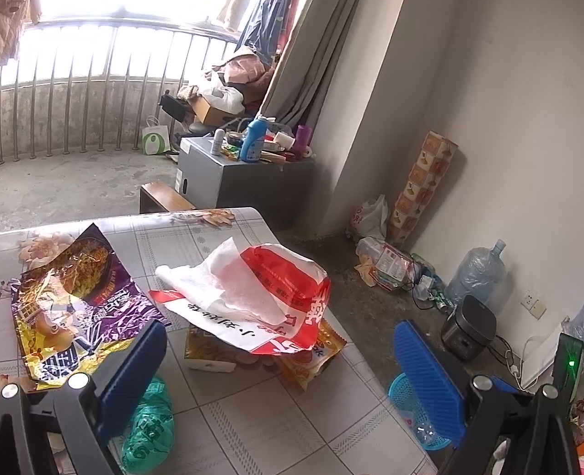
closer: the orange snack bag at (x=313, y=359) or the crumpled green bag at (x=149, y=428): crumpled green bag
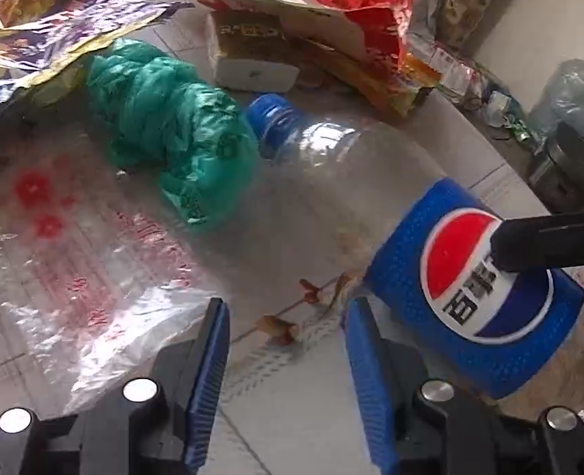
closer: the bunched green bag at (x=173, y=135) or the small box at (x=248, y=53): bunched green bag
